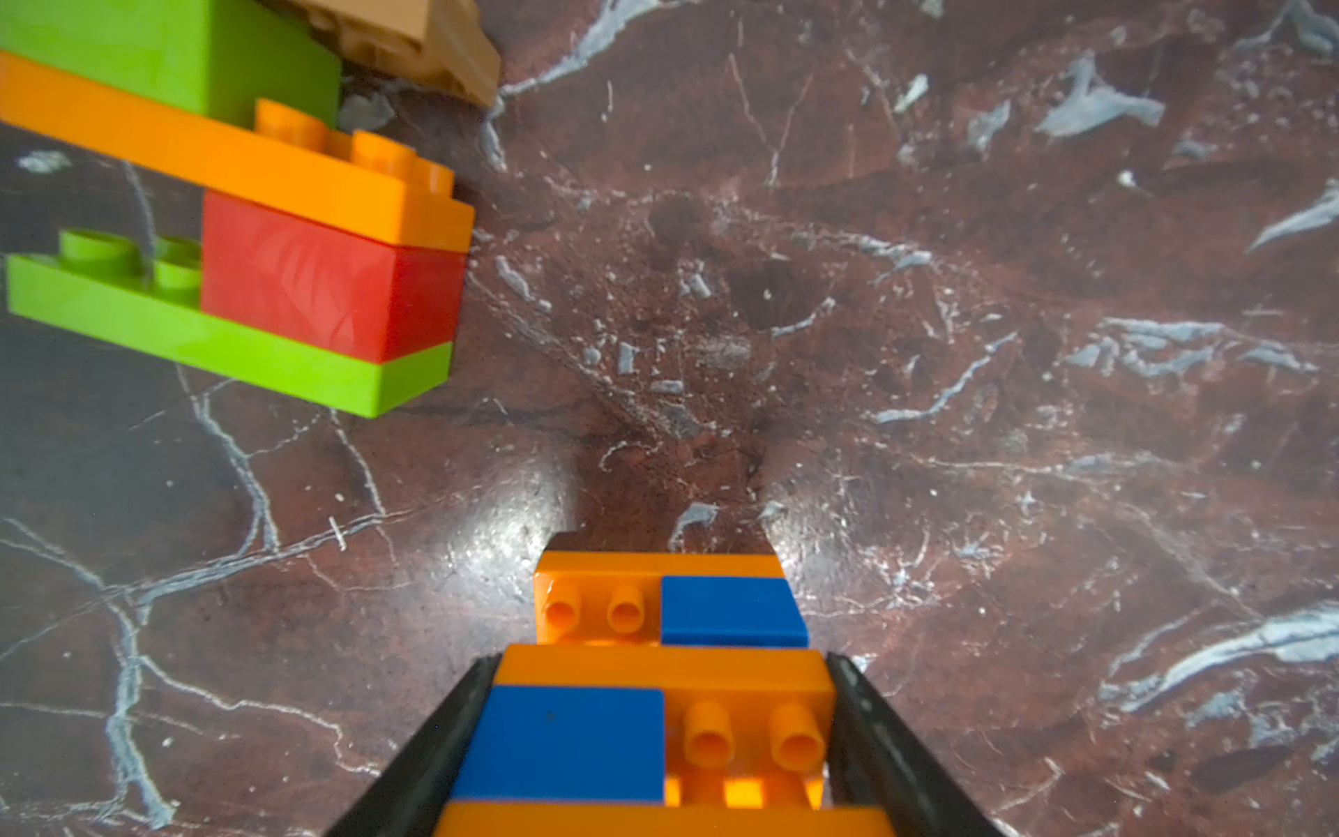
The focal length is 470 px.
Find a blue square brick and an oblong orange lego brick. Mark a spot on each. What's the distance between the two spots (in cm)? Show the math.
Blue square brick: pixel (560, 745), depth ≈ 7.5 cm
Oblong orange lego brick: pixel (383, 196), depth ≈ 7.6 cm
Gap in the image plane ≈ 8.7 cm
Depth gap = 7.6 - 7.5 = 0.1 cm
Total distance = √(gap in the image plane² + depth gap²) = √(8.7² + 0.1²) = 8.7 cm
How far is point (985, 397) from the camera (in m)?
0.117
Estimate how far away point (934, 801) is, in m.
0.061
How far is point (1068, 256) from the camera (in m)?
0.108
